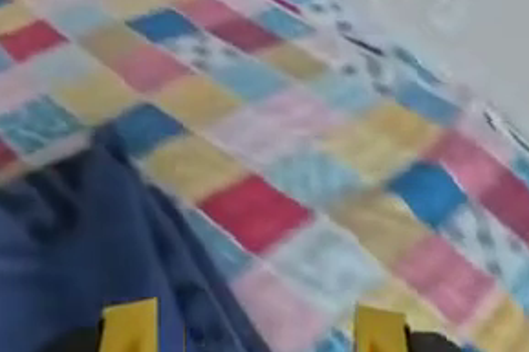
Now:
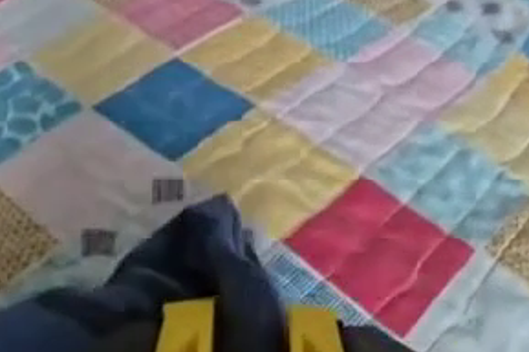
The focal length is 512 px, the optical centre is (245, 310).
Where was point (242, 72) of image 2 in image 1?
[189, 112]
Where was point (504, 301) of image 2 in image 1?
[332, 246]
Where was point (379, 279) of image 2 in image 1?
[250, 227]
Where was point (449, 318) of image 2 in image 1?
[291, 250]
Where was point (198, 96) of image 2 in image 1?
[158, 126]
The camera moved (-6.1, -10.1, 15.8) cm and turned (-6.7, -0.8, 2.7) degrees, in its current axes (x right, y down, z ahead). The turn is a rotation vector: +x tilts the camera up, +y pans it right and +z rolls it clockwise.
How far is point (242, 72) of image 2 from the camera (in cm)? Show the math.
Same point in image 1: (189, 112)
Lens distortion: too large to triangulate
Depth by eye ≈ 30.9 cm
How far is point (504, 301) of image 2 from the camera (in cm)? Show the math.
Same point in image 1: (332, 246)
Lens distortion: too large to triangulate
Depth by eye ≈ 24.9 cm
